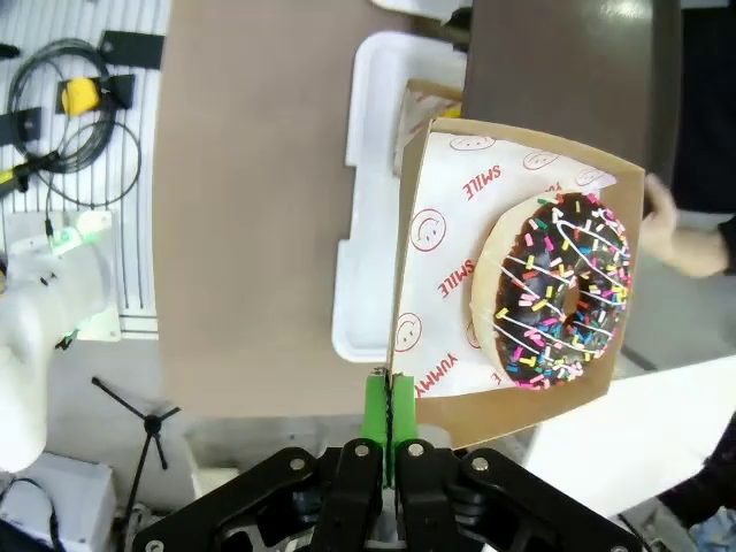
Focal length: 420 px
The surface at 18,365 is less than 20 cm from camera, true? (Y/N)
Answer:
N
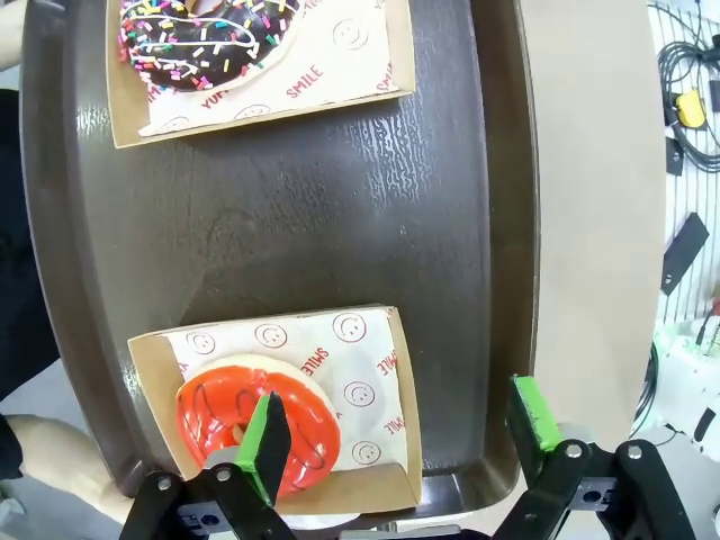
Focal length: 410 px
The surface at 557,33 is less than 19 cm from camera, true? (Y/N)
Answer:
N
